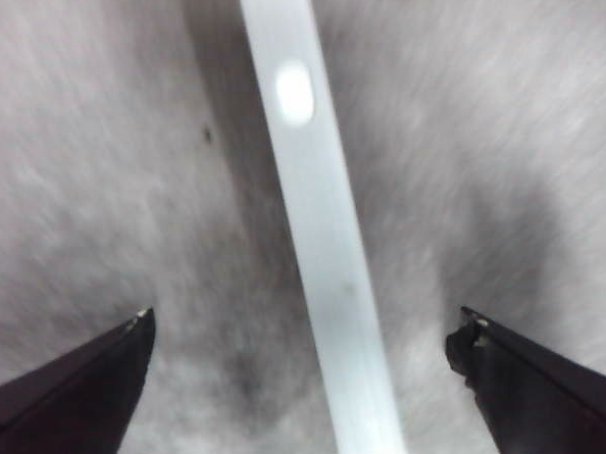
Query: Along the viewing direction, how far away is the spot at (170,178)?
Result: 143 mm
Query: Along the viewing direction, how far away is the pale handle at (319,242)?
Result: 127 mm
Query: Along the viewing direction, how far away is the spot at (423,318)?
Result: 142 mm
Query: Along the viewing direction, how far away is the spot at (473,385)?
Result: 123 mm
